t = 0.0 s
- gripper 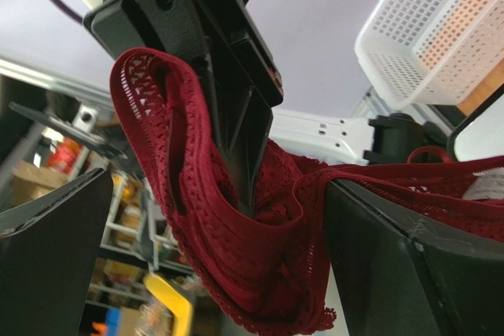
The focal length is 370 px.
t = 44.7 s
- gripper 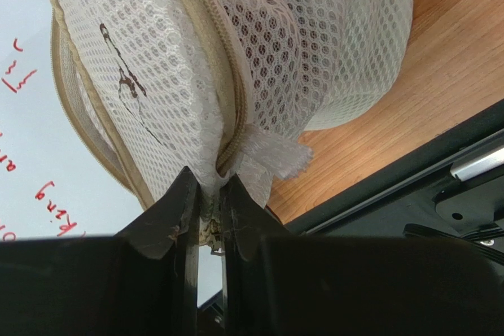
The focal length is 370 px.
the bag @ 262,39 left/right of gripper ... right
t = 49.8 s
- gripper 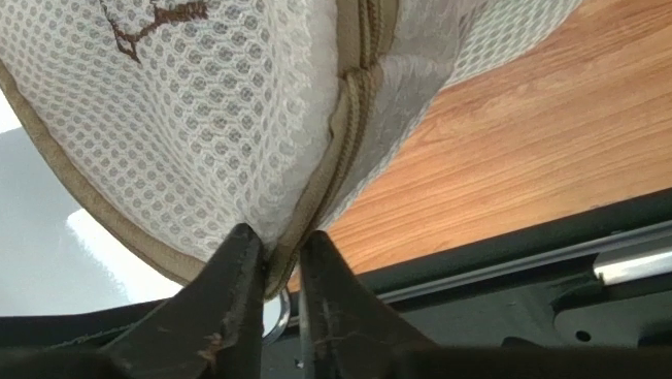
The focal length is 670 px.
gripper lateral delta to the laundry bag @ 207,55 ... 1.5 centimetres left
